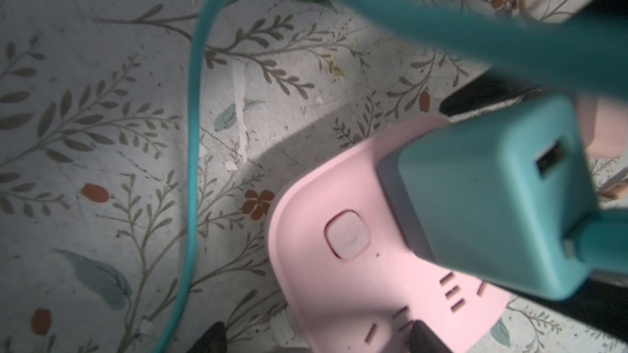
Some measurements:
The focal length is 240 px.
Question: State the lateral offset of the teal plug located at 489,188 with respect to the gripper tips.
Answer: right 38 millimetres

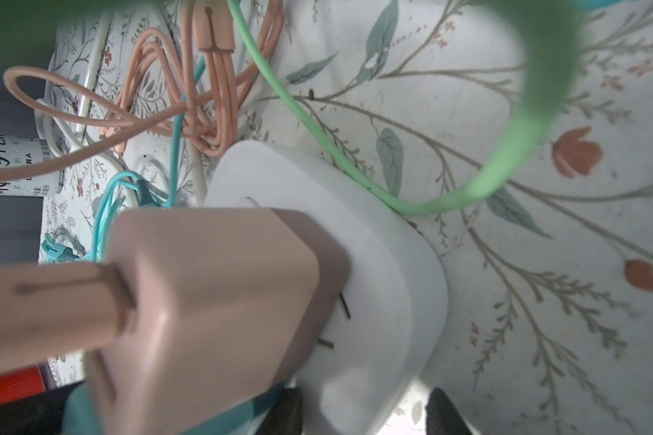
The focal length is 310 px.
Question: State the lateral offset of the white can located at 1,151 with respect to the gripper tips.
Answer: left 341 millimetres

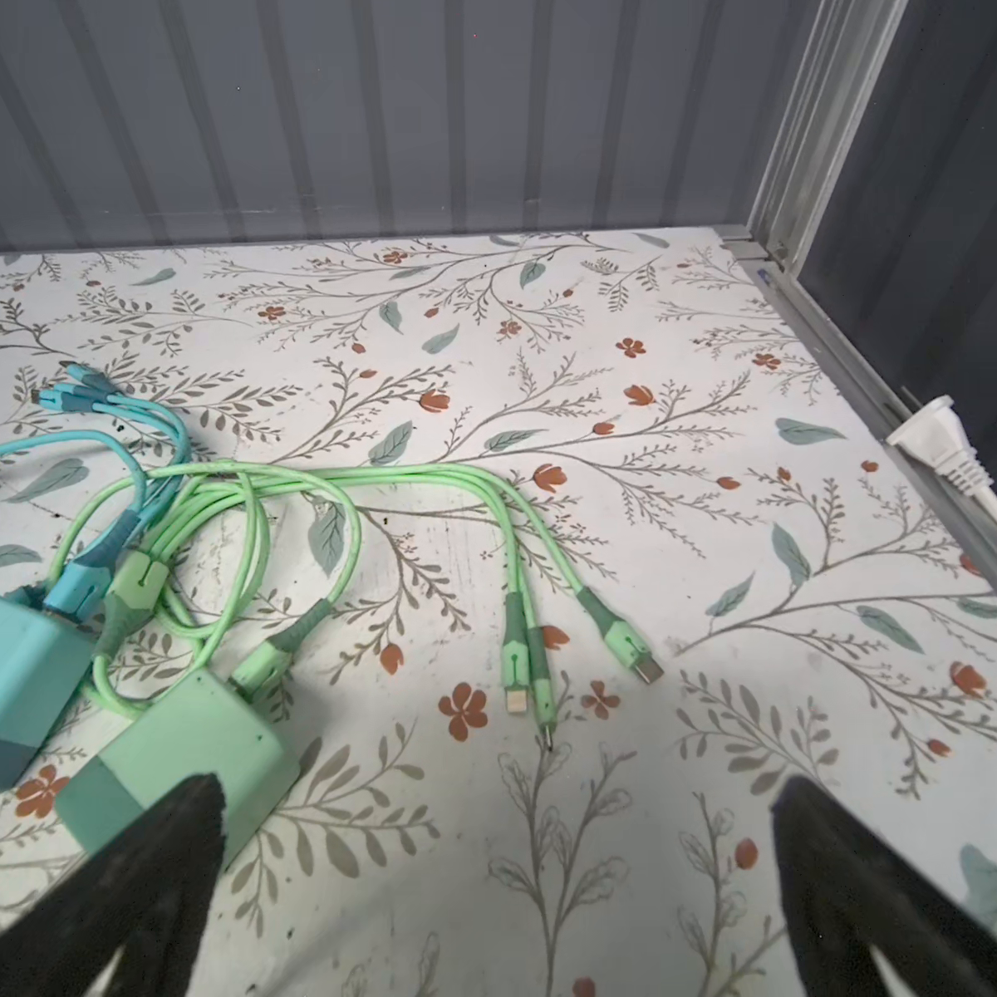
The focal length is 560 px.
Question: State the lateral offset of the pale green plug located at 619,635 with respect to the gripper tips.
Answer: right 44 millimetres

